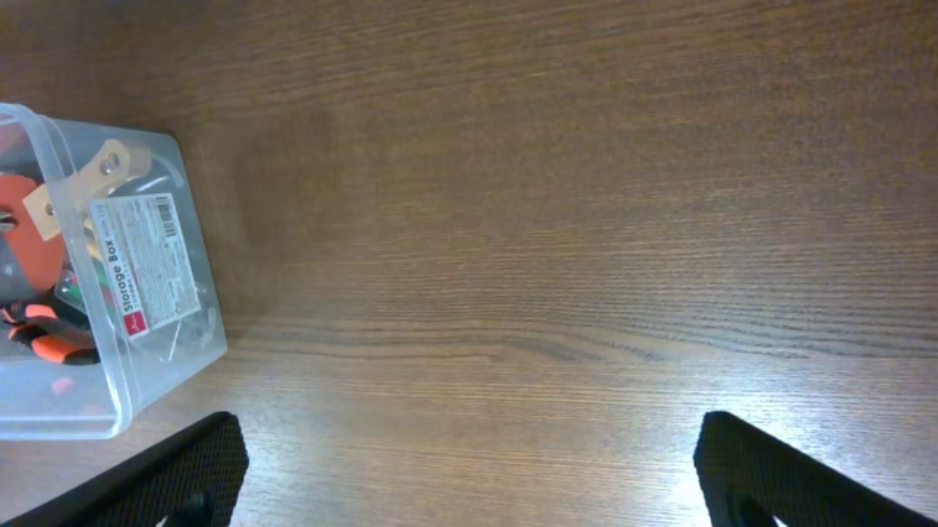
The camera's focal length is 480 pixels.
Q1. whats closer to the camera the container or the orange-and-black pliers
A1. container

Q2. How long is the white label at its longest point in cm?
A2. 7.9

Q3. How far is the white label from where the picture was taken in cm?
A3. 27.9

